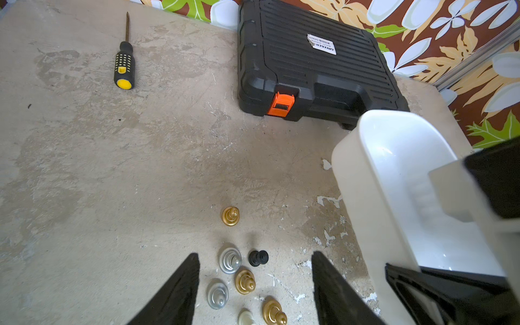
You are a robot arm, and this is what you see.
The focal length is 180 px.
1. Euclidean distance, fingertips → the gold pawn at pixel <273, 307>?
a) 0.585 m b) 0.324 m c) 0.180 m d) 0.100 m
c
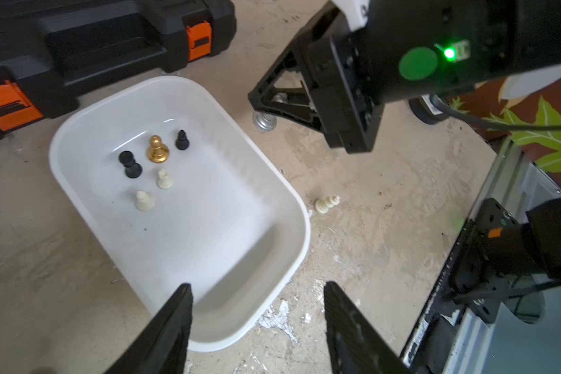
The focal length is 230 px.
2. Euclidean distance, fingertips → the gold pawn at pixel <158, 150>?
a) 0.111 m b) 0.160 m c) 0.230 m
c
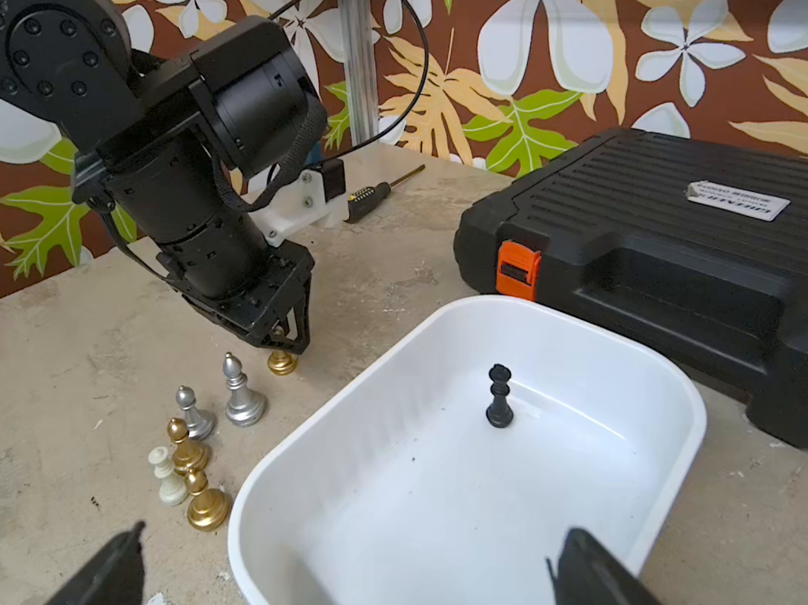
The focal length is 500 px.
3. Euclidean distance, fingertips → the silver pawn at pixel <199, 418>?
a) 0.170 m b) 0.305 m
b
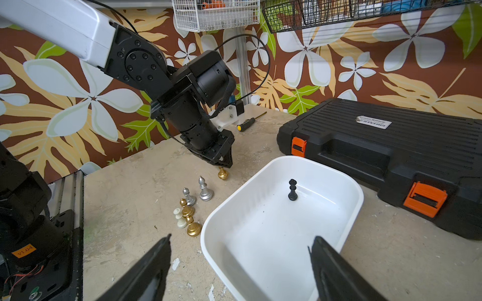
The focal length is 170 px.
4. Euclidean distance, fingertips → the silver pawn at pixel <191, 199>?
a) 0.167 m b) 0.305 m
b
